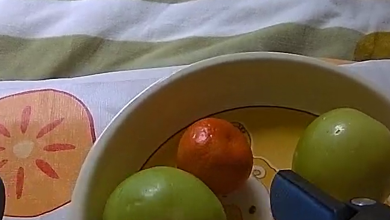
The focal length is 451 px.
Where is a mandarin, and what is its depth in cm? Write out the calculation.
Pixel: (215, 155)
Edges: (186, 129), (249, 175)
Span in the image = sqrt((249 - 186)^2 + (175 - 129)^2) = 78 px
True span: about 3.8 cm
Distance = focal length * true span / span in the image = 451 * 3.8 / 78 = 22.0 cm
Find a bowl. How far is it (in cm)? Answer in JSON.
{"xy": [266, 74], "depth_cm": 24.4}
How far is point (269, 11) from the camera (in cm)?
56.7
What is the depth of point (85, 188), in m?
0.19
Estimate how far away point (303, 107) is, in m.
0.25
